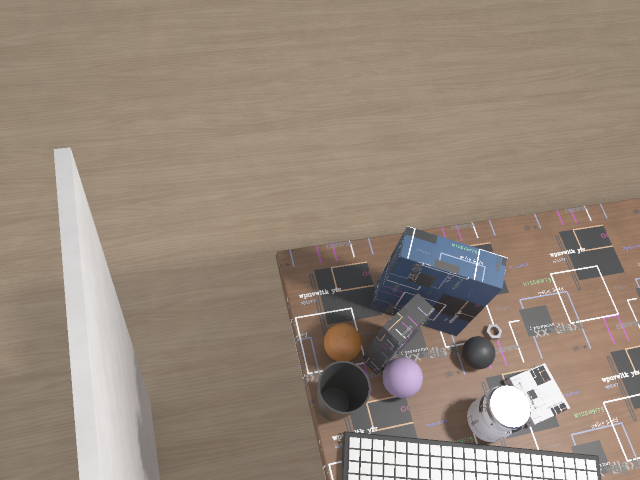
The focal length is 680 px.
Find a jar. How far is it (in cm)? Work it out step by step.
Location: (499, 413)
Edges: (488, 391), (509, 434)
Size in pixels = √((509 - 488)² + (434 - 391)²) = 48 px
Actual size ≈ 7.3 cm
Depth = focal length × actual size / size in pixels = 680 × 7.3 / 48 = 103.4 cm
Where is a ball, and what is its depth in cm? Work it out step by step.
Location: (478, 352)
Edges: (462, 352), (495, 352)
Size in pixels = 495 - 462 = 33 px
Actual size ≈ 5.5 cm
Depth = focal length × actual size / size in pixels = 680 × 5.5 / 33 = 113.3 cm
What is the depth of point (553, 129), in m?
2.71
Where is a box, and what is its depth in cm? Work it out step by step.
Location: (397, 333)
Edges: (386, 323), (407, 343)
Size in pixels = √((407 - 386)² + (343 - 323)²) = 29 px
Actual size ≈ 4.4 cm
Depth = focal length × actual size / size in pixels = 680 × 4.4 / 29 = 103.2 cm
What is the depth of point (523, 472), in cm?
110.5
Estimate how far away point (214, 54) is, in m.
2.64
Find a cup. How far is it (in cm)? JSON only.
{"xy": [342, 390], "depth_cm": 113.7}
